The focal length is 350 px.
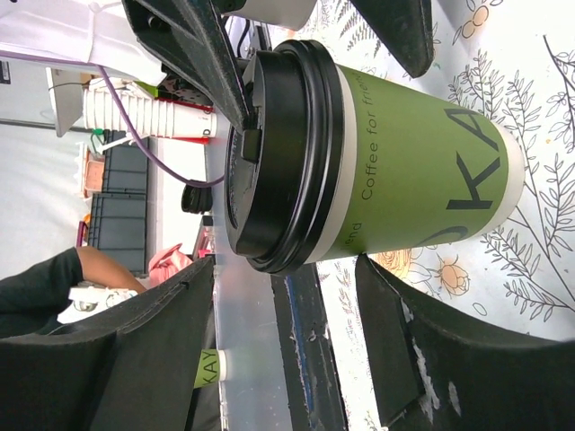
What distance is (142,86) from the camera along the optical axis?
81.1cm

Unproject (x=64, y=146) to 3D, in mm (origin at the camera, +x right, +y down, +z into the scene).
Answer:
(-1647, -535, 2573)

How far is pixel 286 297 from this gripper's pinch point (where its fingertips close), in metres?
0.278

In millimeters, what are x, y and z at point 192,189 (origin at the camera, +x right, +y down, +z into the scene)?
(-246, -76, 912)

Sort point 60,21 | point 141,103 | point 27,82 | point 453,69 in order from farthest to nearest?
point 27,82 > point 141,103 > point 60,21 > point 453,69

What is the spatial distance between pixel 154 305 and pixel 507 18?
19.7 centimetres

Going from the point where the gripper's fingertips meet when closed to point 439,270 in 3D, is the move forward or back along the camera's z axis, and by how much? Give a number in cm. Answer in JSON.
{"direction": "forward", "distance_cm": 5.2}

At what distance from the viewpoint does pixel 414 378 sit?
0.269 feet

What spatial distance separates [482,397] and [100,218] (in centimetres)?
257.8

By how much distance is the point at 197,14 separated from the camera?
0.125 m

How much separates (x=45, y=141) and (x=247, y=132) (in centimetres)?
306.6

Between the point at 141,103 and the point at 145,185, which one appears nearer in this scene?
the point at 141,103

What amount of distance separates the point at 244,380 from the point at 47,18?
55.8cm

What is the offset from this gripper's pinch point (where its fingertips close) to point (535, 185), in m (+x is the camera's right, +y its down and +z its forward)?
(0.109, -0.034, 0.002)

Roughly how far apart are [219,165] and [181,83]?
357mm

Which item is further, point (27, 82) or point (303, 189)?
point (27, 82)

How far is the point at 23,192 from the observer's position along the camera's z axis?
2.395 meters

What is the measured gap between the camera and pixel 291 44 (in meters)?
0.119

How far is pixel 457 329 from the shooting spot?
0.075m

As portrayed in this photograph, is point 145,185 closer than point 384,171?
No

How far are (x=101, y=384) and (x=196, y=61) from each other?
0.132 metres

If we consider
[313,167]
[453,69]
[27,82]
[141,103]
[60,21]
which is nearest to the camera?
[313,167]

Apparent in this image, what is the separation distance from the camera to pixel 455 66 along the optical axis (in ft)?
0.637

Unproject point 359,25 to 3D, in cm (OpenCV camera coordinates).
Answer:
(5.9, -15.8, 28.5)

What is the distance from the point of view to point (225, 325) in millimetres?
744

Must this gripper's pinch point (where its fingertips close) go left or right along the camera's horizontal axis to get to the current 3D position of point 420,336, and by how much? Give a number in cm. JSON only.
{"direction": "right", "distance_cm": 3.1}

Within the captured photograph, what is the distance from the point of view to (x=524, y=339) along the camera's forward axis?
2.61 inches
